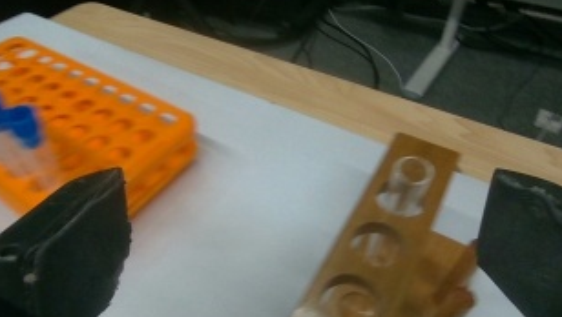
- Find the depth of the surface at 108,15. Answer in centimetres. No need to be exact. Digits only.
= 56
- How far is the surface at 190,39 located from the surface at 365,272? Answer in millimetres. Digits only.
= 430
